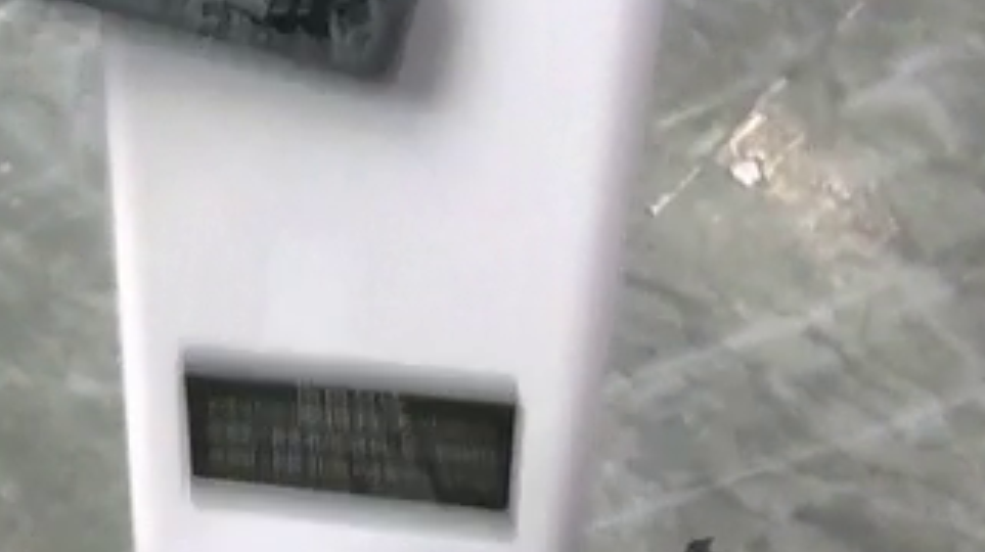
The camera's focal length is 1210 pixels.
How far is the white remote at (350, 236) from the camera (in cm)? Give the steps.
True size ≈ 5.2 cm
Edges: (116, 200), (619, 279)
Size in the image = sqrt((619 - 116)^2 + (279 - 200)^2) = 509 px
Depth = focal length * true size / size in the image = 1210 * 5.2 / 509 = 12.4 cm
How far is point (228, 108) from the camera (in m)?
0.117
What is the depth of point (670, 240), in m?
0.277
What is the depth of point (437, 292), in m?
0.121
